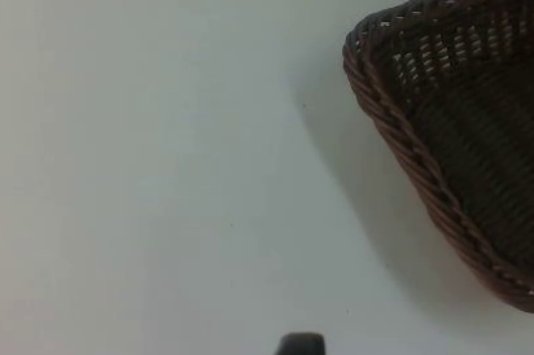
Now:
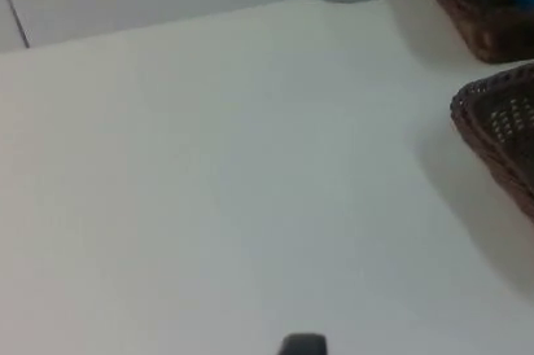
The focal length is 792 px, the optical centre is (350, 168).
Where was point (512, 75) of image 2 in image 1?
[425, 6]
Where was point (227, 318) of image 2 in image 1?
[30, 346]
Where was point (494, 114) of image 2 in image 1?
[398, 57]
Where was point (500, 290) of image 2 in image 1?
[395, 301]
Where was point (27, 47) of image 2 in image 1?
out of view
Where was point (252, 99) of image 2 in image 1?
out of view
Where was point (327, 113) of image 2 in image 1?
[177, 26]
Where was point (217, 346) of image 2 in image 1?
out of view
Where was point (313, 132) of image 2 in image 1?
[156, 56]
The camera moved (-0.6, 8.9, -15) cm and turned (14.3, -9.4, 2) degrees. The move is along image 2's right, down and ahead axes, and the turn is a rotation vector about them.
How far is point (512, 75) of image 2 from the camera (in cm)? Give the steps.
In image 1: (425, 6)
Lens distortion: small
Without the rotation = (425, 6) rotated by (-14.3, 9.4, -2) degrees = (555, 200)
Parallax in y = 200 - 75 = 125 px
Pixels from centre = 200 - 168 = 32 px
Depth = (focal length * move down - pixels from centre * move ahead) / parallax = (792 * 8.9 - 32 * (-15)) / 125 = (7048.8 - (-480)) / 125 = 7528.8 / 125 = 60.2 cm
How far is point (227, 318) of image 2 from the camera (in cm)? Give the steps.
In image 1: (30, 346)
Lens distortion: small
Without the rotation = (30, 346) rotated by (-14.3, 9.4, -2) degrees = (161, 565)
Parallax in y = 565 - 318 = 247 px
Pixels from centre = 565 - 168 = 397 px
Depth = (focal length * move down - pixels from centre * move ahead) / parallax = (792 * 8.9 - 397 * (-15)) / 247 = (7048.8 - (-5955)) / 247 = 13003.8 / 247 = 52.6 cm
